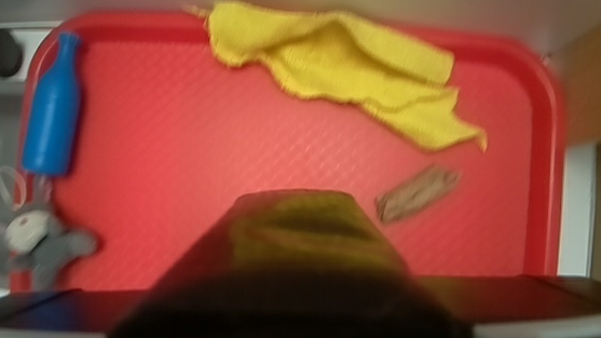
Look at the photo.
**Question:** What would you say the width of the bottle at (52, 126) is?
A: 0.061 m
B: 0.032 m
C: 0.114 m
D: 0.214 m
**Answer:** B: 0.032 m

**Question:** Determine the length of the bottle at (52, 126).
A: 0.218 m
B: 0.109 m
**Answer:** B: 0.109 m

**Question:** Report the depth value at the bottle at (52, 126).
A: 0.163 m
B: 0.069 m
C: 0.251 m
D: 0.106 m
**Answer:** C: 0.251 m

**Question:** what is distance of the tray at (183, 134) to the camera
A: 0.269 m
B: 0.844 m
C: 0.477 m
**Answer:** A: 0.269 m

